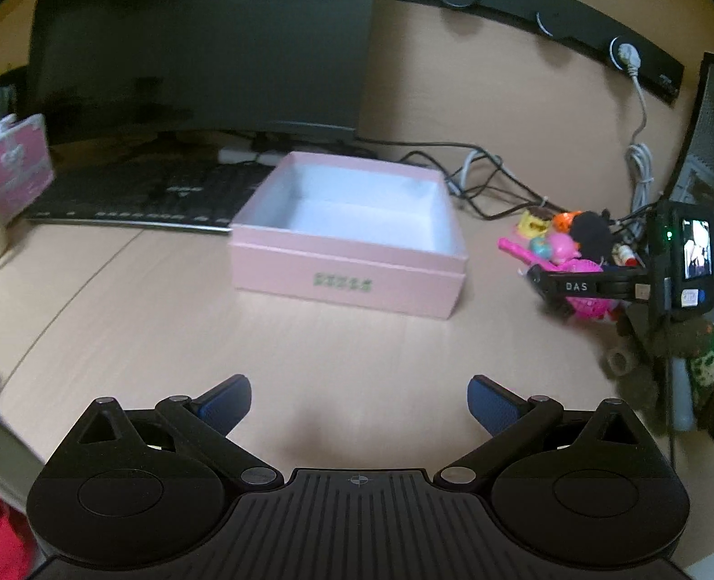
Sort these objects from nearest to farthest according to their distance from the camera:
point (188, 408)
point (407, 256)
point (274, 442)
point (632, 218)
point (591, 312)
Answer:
point (188, 408) < point (274, 442) < point (407, 256) < point (591, 312) < point (632, 218)

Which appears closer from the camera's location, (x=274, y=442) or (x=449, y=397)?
(x=274, y=442)

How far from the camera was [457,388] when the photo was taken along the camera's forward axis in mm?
240

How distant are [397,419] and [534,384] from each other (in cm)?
12.4

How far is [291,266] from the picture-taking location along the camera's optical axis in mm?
269

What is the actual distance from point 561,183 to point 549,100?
143 millimetres

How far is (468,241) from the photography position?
0.40m

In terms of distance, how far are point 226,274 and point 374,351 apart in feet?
0.52

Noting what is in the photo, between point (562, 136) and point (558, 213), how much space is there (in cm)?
12.9

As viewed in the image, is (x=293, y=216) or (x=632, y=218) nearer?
(x=293, y=216)

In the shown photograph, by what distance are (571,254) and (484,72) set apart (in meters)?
0.29

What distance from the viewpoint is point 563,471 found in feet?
0.17

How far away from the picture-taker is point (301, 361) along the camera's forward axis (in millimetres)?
244

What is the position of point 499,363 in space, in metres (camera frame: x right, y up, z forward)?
(0.120, -0.061, 0.261)

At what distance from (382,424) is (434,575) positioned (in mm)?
184

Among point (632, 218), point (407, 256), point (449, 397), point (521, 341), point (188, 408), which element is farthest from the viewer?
point (632, 218)

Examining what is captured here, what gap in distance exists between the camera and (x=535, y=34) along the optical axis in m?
0.34

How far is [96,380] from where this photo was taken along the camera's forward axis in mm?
198

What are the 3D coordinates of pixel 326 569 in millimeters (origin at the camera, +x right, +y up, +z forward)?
(-5, -41, 37)

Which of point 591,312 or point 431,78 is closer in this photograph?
point 591,312

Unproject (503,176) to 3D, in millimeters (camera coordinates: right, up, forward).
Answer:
(238, 185, 492)

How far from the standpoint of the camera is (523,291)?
1.111 feet

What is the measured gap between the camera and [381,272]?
0.27 m
